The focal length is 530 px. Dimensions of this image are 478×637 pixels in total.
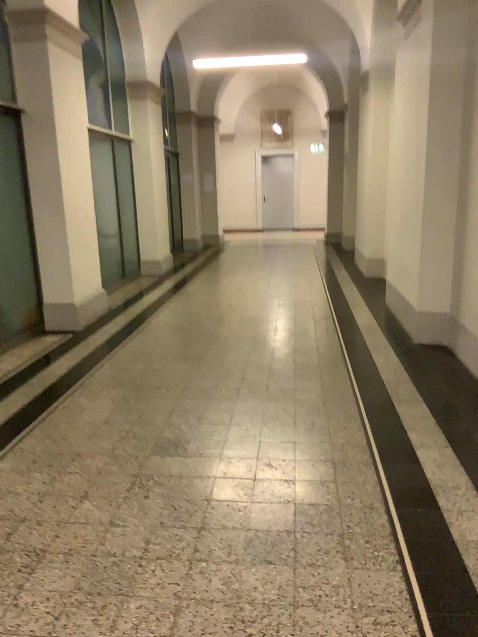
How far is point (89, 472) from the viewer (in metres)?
2.72

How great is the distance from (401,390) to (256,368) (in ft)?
3.67

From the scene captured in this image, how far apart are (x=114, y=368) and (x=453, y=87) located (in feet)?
11.6

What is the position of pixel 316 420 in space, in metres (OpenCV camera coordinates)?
(0.48, 0.67, 3.24)

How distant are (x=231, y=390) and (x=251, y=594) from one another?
6.31 ft

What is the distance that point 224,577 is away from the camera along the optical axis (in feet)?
6.46

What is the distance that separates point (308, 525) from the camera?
2.25m

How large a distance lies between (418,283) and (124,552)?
3579mm

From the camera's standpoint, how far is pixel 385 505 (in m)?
2.36

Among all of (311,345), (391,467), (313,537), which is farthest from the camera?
(311,345)

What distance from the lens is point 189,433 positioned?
3.13 m

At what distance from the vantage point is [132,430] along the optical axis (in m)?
3.18

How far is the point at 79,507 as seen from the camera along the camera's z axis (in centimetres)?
243

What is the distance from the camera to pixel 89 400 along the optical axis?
3.64m

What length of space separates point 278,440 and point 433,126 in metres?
2.98

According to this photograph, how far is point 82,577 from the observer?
199 centimetres

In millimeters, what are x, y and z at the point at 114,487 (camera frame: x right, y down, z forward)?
(-604, 863, 2580)

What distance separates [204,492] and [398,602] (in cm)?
101

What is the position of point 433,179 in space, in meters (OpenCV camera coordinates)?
(1.67, -1.13, 4.50)

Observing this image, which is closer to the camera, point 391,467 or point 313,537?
point 313,537

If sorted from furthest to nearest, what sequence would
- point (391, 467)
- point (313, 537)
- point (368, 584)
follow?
1. point (391, 467)
2. point (313, 537)
3. point (368, 584)

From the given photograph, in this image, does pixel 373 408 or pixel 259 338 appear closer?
pixel 373 408
